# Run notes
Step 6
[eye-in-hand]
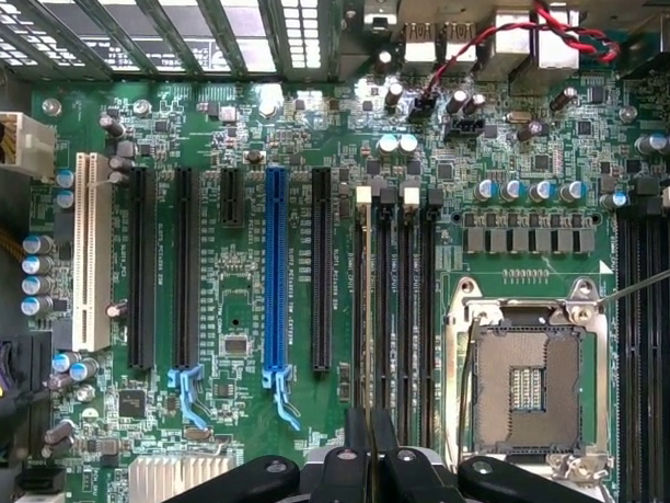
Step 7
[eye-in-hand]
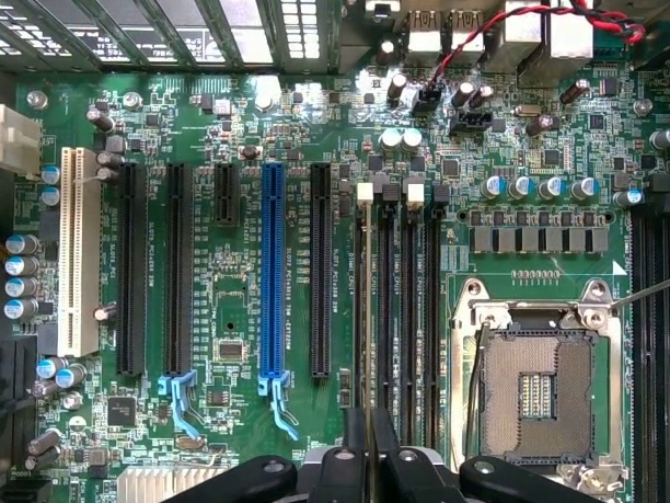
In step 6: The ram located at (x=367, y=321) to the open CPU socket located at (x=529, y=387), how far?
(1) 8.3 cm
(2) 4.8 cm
1
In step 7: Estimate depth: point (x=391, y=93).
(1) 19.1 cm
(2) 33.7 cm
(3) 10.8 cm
1
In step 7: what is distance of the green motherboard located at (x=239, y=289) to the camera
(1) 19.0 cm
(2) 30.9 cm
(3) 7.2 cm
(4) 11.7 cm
1
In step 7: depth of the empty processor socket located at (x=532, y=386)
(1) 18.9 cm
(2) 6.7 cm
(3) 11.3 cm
1
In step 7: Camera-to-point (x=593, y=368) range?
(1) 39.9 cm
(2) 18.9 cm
2
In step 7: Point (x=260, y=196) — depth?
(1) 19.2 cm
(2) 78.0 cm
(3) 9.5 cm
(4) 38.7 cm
1
